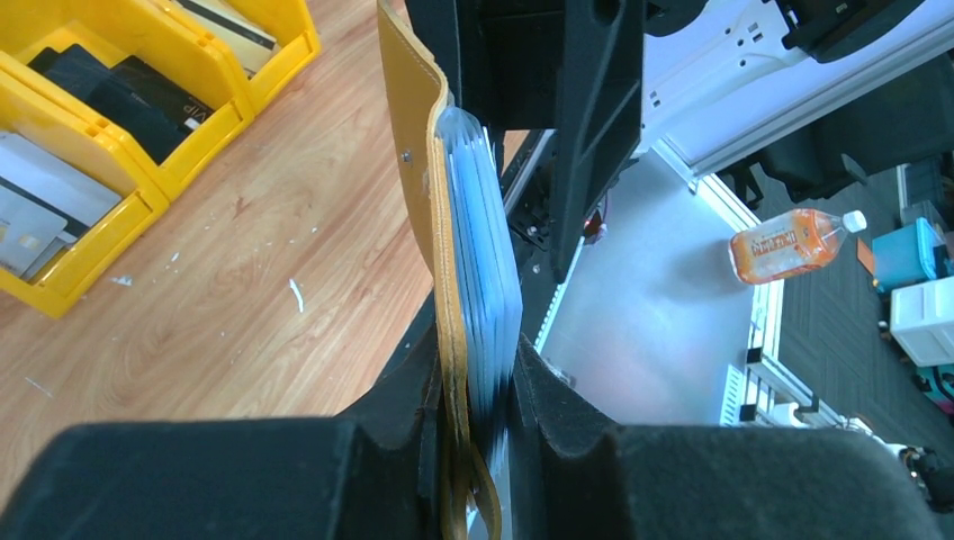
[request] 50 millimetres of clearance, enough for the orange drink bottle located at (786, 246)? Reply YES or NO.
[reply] NO
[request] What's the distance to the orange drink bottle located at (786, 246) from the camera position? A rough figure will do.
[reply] approximately 31 inches
